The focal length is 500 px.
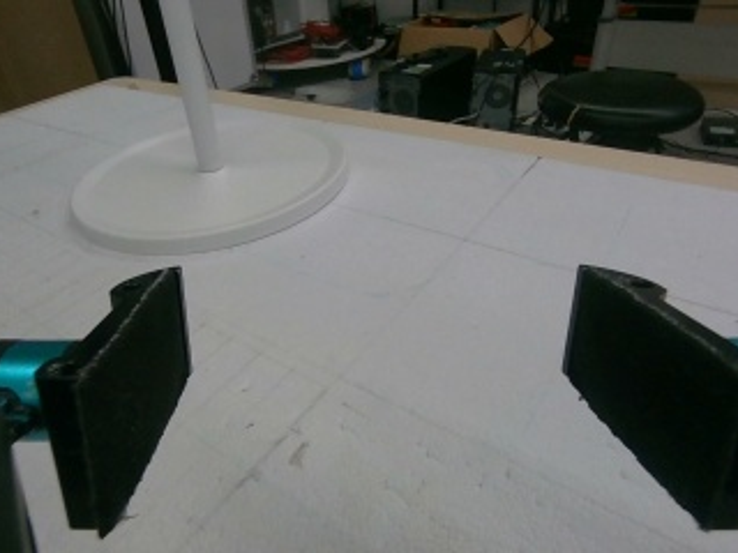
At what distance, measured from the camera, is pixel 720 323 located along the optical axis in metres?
0.231

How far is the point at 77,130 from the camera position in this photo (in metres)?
0.514

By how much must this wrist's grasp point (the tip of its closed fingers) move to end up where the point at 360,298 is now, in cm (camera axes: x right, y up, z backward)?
(-0.3, -0.5, -14.5)

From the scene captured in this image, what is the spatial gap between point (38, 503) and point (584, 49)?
2.792 metres

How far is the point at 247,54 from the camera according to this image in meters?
2.453

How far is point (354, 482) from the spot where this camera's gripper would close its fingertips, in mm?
90

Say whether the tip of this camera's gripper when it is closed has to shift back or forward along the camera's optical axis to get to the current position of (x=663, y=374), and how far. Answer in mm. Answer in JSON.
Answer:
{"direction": "back", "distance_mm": 33}

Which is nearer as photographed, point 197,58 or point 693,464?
point 693,464

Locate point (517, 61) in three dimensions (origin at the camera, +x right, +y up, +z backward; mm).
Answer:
(491, 719, -1715)

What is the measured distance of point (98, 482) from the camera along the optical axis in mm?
65

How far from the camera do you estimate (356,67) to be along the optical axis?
8.997ft

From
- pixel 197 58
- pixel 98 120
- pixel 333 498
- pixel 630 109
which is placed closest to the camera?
pixel 333 498

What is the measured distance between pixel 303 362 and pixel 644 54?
1.886m

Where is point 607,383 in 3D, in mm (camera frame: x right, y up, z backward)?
(42, -19, -93)

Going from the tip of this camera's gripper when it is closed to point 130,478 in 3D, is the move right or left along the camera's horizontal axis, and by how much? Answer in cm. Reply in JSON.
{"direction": "left", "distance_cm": 3.5}

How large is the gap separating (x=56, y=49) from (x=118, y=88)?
110.5 cm

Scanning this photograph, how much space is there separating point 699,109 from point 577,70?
1.564 m

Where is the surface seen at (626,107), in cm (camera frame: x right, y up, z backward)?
(49.9, 33.1, -102.1)

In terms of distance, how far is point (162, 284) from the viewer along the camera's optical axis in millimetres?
90

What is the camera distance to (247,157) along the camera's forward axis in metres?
0.389

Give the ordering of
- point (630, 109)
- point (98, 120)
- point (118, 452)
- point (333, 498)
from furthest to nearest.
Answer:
1. point (630, 109)
2. point (98, 120)
3. point (333, 498)
4. point (118, 452)

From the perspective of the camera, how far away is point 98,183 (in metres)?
0.368

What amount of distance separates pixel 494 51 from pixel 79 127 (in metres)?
1.642

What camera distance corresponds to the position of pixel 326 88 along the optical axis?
2.630 metres

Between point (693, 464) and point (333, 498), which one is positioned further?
point (333, 498)

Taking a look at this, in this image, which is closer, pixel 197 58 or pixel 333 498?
pixel 333 498

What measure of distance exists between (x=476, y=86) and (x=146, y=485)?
1.743 metres
